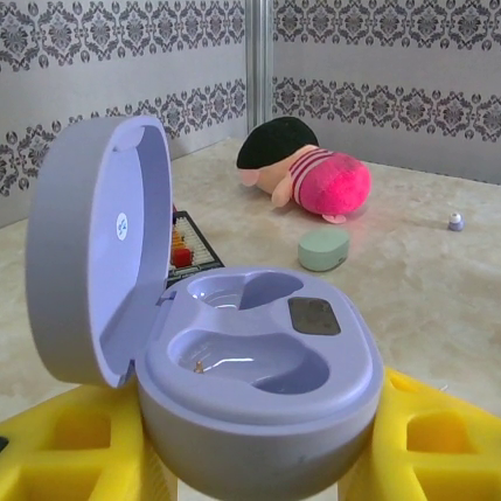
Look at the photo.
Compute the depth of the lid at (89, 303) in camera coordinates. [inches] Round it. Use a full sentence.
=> Seen from the camera, the lid at (89, 303) lies at a depth of 2 in.
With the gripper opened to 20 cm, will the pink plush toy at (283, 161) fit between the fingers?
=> Yes
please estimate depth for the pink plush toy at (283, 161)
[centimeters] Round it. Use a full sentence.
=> In camera coordinates, the pink plush toy at (283, 161) has a depth of 56 cm.
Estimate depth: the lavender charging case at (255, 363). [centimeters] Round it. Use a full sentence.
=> The distance between the lens and the lavender charging case at (255, 363) is 8 cm.
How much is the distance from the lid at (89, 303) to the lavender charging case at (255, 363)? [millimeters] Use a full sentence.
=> As the crow flies, the lid at (89, 303) to the lavender charging case at (255, 363) is 32 mm.
